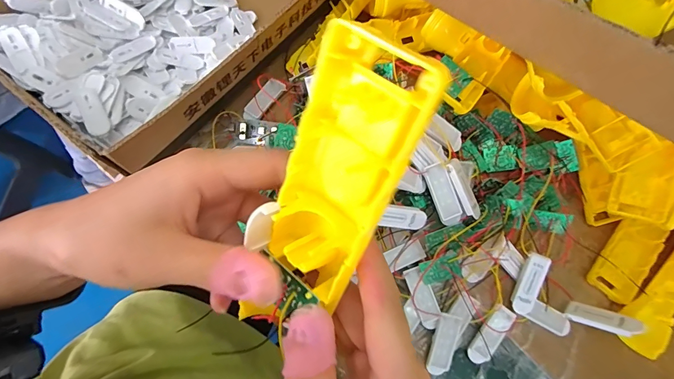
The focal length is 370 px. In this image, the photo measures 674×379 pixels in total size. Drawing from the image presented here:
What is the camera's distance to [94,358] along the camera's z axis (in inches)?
16.60

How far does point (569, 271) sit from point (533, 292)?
0.06 metres

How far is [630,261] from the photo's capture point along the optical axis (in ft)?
1.22

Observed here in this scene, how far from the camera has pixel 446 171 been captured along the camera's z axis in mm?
332

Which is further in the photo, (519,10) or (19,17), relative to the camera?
(19,17)

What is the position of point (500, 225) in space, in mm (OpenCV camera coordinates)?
(150, 33, 340)

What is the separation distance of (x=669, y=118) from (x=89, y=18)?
517 mm

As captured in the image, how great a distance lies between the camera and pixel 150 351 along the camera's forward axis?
0.43 meters

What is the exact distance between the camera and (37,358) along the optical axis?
19.8cm

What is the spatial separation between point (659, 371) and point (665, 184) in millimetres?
180

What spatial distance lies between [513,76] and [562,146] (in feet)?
0.28

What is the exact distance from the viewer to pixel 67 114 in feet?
1.16

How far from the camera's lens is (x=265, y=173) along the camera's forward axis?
165 millimetres

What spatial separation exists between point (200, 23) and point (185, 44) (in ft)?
0.13

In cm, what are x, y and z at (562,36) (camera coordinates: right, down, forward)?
(14.9, -10.1, 24.6)

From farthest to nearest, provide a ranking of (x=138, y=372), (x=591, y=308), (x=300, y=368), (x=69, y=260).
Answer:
(x=138, y=372), (x=591, y=308), (x=69, y=260), (x=300, y=368)

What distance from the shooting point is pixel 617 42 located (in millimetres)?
219

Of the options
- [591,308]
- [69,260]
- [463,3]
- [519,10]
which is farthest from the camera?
[591,308]

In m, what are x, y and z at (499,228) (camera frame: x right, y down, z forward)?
(0.149, 0.036, 0.341)

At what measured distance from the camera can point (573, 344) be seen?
14.14 inches

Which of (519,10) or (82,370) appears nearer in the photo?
(519,10)

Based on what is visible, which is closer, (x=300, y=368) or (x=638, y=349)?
(x=300, y=368)

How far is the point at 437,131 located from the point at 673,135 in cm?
16.6
